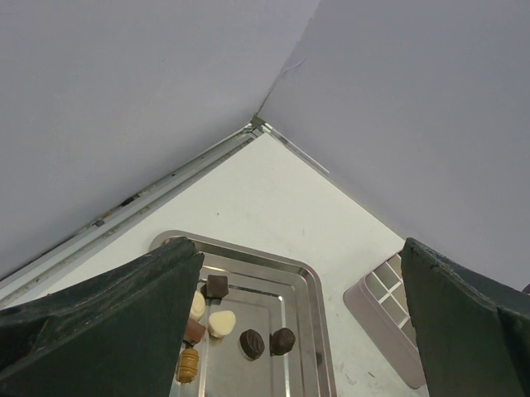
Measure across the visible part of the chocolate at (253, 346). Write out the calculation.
Real size ≈ 3.5 cm
Edges: (246, 330), (258, 356)
Size in pixels = √((258 − 246)² + (356 − 330)²) = 29 px
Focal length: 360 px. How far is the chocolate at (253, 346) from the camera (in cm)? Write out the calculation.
Depth = focal length × real size / size in pixels = 360 × 3.5 / 29 = 43.4 cm
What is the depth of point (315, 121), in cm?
79.3
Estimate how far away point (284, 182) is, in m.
0.719
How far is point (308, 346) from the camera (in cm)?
49.4
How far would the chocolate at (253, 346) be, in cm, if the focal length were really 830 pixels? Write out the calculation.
Depth = focal length × real size / size in pixels = 830 × 3.5 / 29 = 100.2 cm
